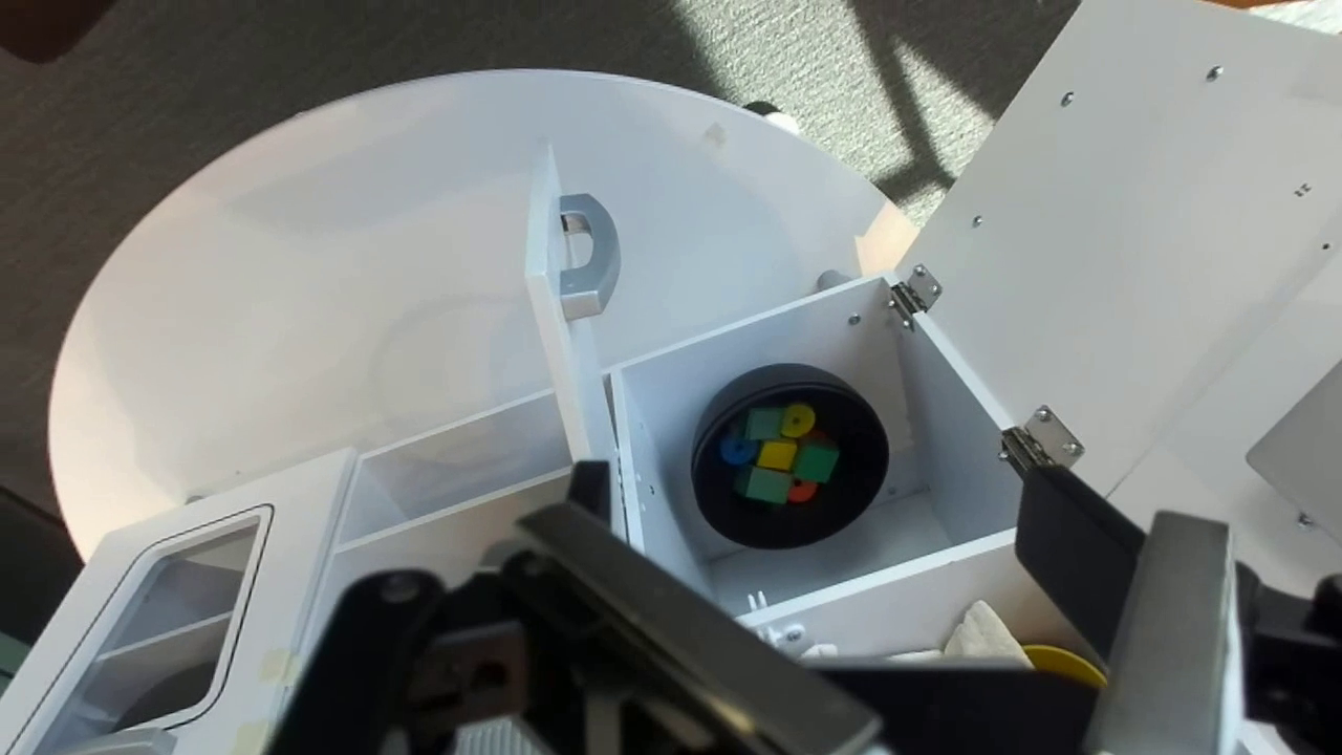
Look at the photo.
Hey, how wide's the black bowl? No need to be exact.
17 centimetres
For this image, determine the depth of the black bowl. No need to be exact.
70 centimetres
